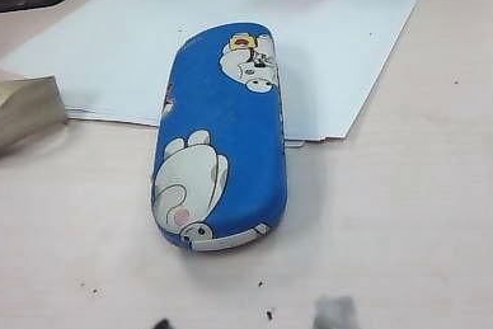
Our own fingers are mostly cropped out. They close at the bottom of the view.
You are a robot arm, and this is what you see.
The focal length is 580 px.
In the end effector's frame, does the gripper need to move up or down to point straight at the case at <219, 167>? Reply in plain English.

In gripper coordinates, the vertical direction toward the case at <219, 167> is down.

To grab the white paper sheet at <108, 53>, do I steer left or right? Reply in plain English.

Relative to the end effector, the white paper sheet at <108, 53> falls on the left.

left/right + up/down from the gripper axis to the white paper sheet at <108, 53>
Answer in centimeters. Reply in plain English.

In the gripper frame, pointing the fingers straight at the white paper sheet at <108, 53> calls for a shift of 13.5 cm to the left and 11.0 cm down.

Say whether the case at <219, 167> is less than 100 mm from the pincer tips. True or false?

false

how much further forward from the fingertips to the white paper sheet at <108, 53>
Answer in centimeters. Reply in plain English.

The remaining forward travel before the fingers are even with the white paper sheet at <108, 53> is 31.5 cm.

